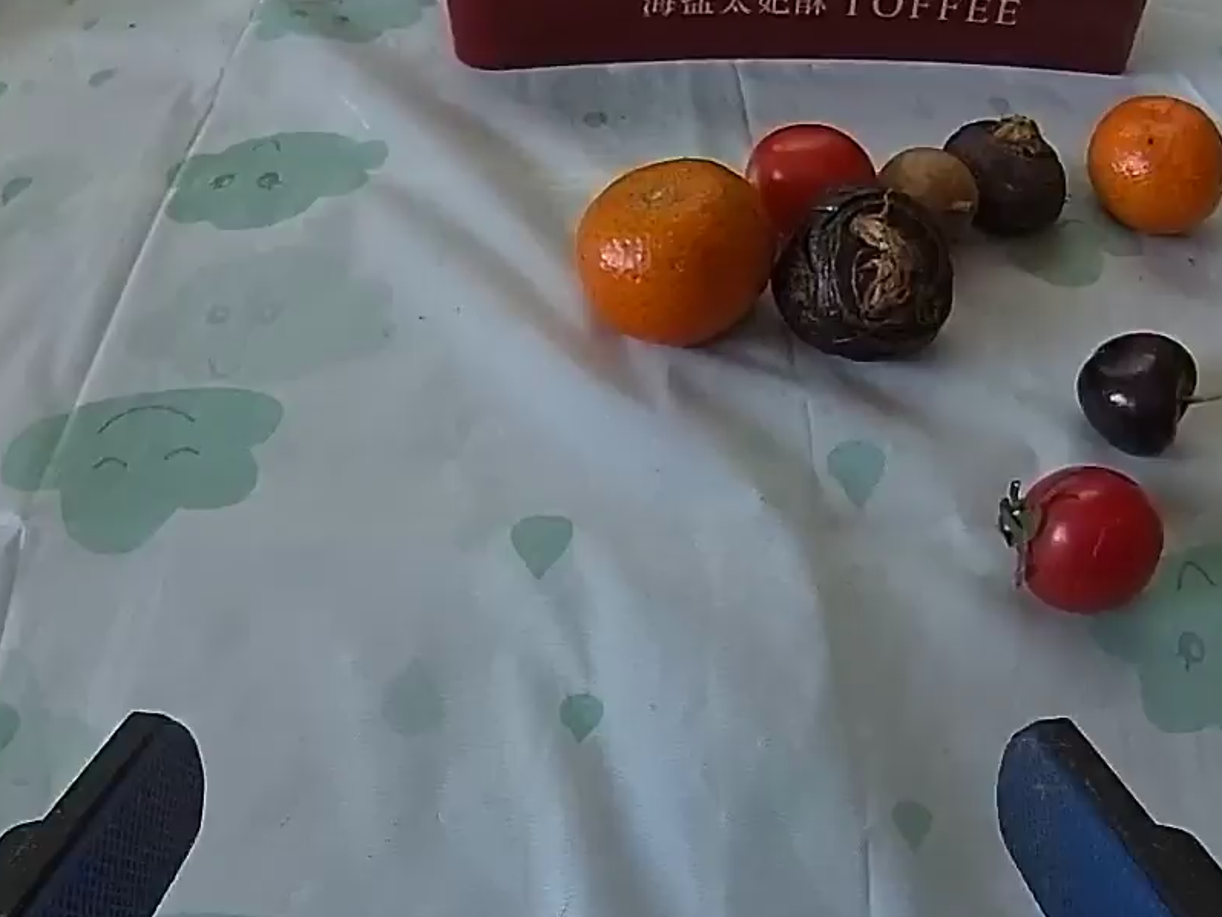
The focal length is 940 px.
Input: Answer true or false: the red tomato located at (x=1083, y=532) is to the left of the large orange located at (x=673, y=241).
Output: False
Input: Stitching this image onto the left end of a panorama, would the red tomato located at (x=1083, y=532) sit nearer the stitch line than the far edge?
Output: Yes
